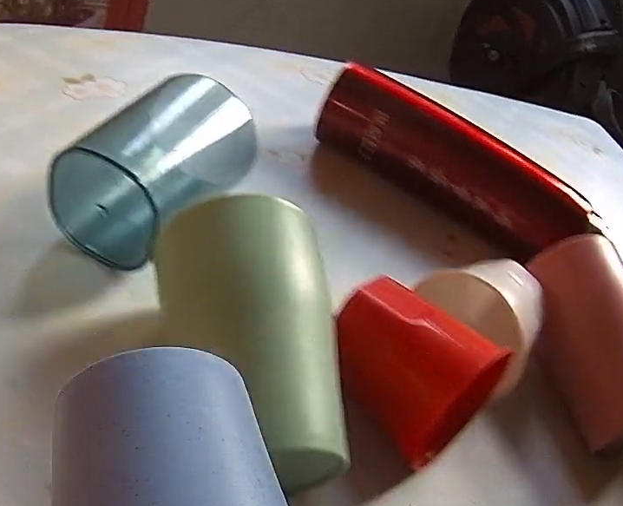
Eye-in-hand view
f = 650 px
proximity winner the spot at 240,34 vs the spot at 278,90: the spot at 278,90
the spot at 450,338 distance from lens: 26 centimeters
the spot at 240,34 to the spot at 278,90 dist: 110 centimeters
measured distance the spot at 445,240 to the spot at 347,504: 21 centimeters
range the spot at 450,338 to the spot at 175,9: 136 centimeters
depth reading for the spot at 333,222: 39 centimeters
the spot at 445,240 distance from lens: 41 centimeters
camera-to-spot at 175,9 distance: 142 centimeters
